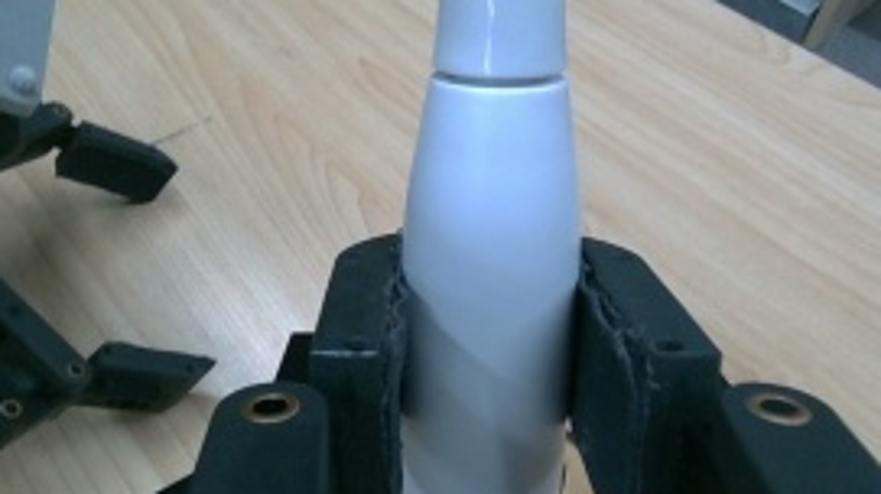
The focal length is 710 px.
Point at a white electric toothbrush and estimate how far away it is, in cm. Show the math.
Location: (489, 235)
Edges: (404, 250), (577, 250)
Size in the image = 577 - 404 = 173 px
Physical size ≈ 2.2 cm
Depth = focal length * physical size / size in the image = 710 * 2.2 / 173 = 9.0 cm
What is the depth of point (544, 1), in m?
0.082
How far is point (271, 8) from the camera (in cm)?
38.0
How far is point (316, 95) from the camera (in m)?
0.338
